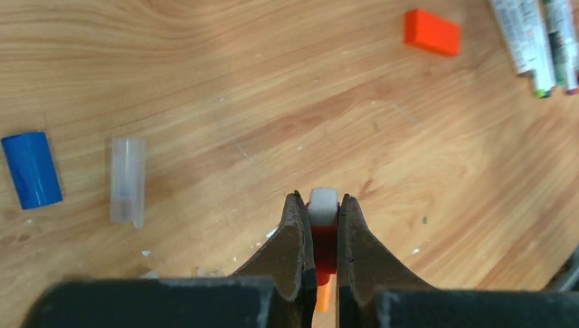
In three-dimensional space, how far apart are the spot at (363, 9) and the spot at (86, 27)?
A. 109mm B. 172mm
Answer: B
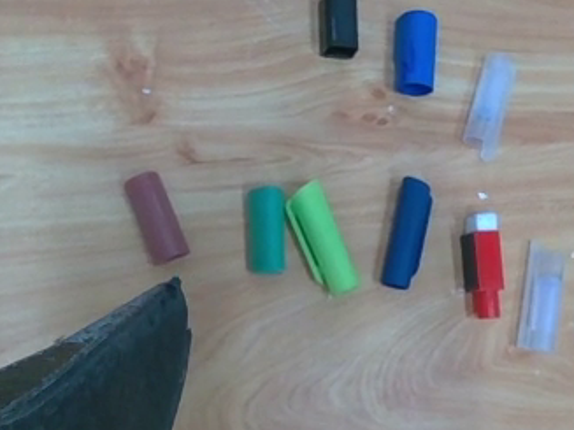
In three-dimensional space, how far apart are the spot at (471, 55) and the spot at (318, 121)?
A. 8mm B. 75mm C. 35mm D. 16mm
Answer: B
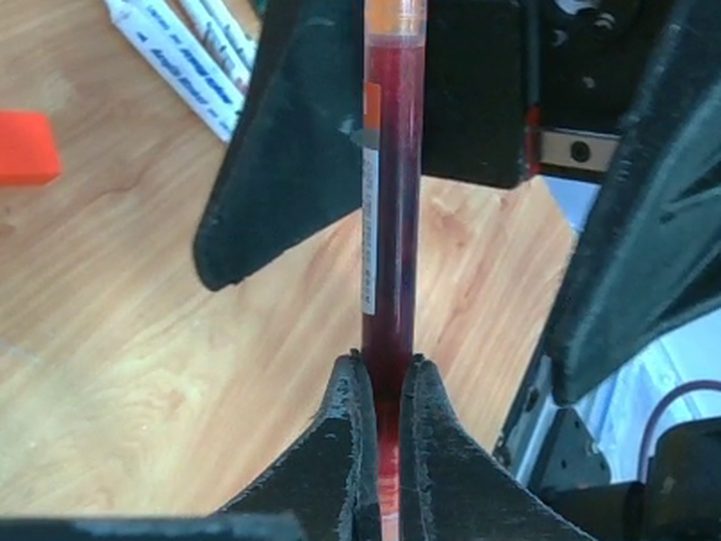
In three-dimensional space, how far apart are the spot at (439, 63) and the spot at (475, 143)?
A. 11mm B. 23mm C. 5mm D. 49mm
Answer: B
